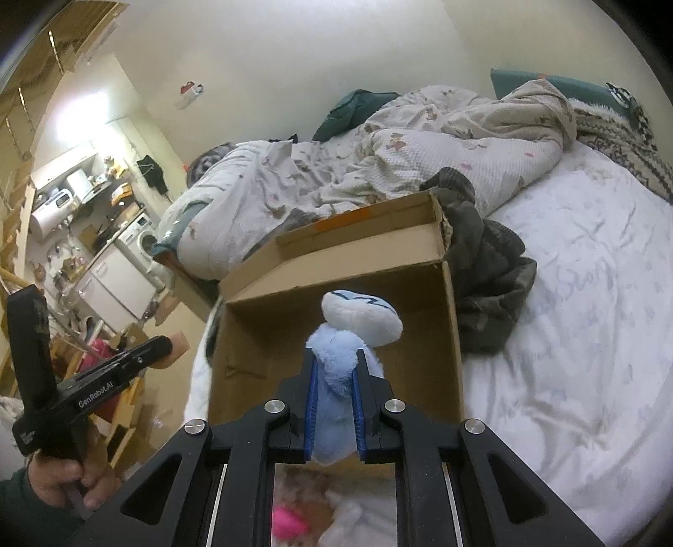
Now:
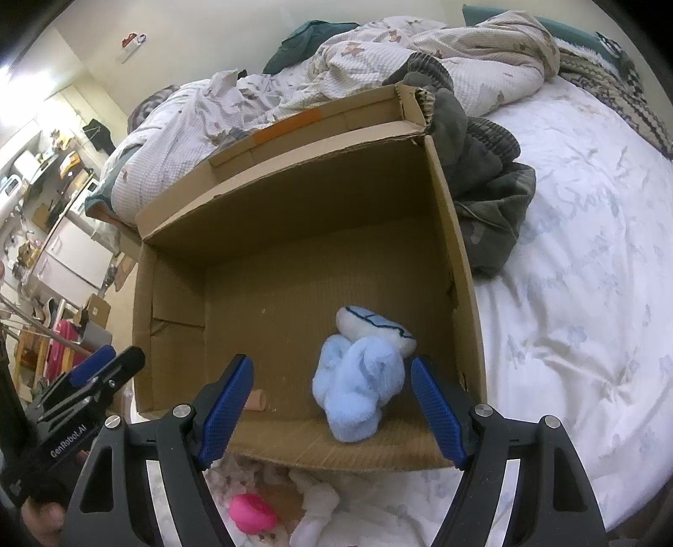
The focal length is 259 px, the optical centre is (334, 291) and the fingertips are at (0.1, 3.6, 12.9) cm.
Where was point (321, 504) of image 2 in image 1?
[347, 516]
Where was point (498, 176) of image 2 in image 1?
[505, 273]
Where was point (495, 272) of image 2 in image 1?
[497, 349]
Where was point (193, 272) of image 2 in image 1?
[260, 333]
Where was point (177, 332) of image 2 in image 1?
[244, 378]
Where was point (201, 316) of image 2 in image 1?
[264, 368]
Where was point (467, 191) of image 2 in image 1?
[479, 286]
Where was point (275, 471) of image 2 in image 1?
[314, 489]
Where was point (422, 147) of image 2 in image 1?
[441, 269]
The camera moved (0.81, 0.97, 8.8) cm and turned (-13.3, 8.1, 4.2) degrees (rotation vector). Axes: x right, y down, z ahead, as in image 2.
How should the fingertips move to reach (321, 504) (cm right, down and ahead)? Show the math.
Same point in image 1: (347, 516)
Lens distortion: too large to triangulate
Depth by eye ≈ 16.5 cm
Right of the camera ≈ -1.1 cm
Down from the camera ≈ 18.1 cm
Offset = (right, down, depth) − fingertips = (-1.1, 18.1, 16.5) − (0.1, 3.6, 12.9) = (-1.2, 14.5, 3.6) cm
Between the fingers? no
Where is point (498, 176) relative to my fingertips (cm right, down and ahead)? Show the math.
Same point in image 1: (505, 273)
Lens distortion: too large to triangulate
Depth by eye ≈ 19.2 cm
Right of the camera ≈ 15.6 cm
Down from the camera ≈ -10.9 cm
Offset = (right, down, depth) − fingertips = (15.6, -10.9, 19.2) − (0.1, 3.6, 12.9) = (15.5, -14.5, 6.3) cm
Between the fingers? no
